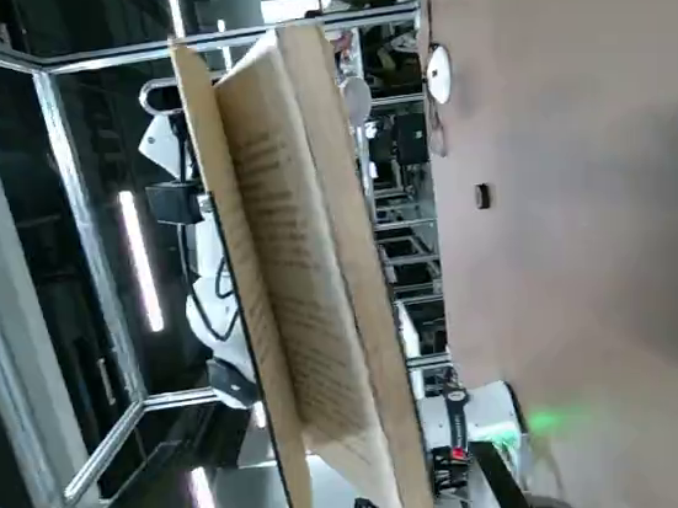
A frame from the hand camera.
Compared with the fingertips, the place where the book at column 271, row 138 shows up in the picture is higher.
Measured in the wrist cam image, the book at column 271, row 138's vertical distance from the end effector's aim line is 10.8cm up.
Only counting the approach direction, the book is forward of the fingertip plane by 6.3cm.
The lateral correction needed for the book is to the left.
